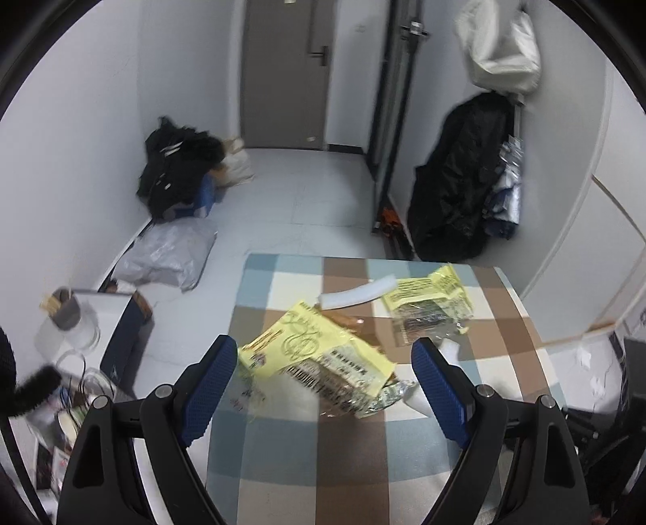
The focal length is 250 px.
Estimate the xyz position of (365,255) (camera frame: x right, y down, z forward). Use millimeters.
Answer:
(187, -83, 1071)

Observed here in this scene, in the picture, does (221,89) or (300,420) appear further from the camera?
(221,89)

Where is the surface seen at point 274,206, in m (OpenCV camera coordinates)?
(-0.263, -0.379, 1.327)

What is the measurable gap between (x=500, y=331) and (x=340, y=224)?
1029mm

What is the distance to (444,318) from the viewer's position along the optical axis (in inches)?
11.19

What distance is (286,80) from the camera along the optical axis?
176.3 centimetres

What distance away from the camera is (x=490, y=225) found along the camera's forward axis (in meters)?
0.437

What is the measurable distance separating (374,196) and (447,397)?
157.5cm

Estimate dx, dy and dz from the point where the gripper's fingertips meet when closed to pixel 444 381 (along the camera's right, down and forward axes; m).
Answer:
(0.044, 0.003, -0.056)

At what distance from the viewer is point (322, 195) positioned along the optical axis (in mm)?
1469

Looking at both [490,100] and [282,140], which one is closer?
[490,100]

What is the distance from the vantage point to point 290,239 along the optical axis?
111.0 centimetres

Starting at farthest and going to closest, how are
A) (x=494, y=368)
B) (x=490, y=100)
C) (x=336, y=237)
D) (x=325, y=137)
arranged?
1. (x=325, y=137)
2. (x=336, y=237)
3. (x=490, y=100)
4. (x=494, y=368)

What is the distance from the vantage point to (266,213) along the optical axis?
1.265 m

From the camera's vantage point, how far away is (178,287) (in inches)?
32.72

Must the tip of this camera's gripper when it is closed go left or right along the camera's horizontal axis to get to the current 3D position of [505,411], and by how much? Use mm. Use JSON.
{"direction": "right", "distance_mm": 58}

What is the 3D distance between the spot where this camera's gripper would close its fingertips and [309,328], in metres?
0.128

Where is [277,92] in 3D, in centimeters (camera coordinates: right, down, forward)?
(-42.4, -171.6, 185.1)

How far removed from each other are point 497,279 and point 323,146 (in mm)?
2312

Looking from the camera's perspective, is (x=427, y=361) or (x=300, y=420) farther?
(x=300, y=420)

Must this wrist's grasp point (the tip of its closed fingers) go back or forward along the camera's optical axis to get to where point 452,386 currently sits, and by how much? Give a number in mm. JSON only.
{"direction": "back", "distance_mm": 59}

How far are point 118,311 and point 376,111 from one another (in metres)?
2.184

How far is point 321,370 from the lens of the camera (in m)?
0.216

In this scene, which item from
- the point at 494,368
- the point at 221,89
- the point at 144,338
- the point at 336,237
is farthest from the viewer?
the point at 221,89

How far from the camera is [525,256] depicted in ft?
1.287

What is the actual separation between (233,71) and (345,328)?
2.504 meters

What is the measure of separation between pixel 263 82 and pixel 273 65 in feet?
0.660
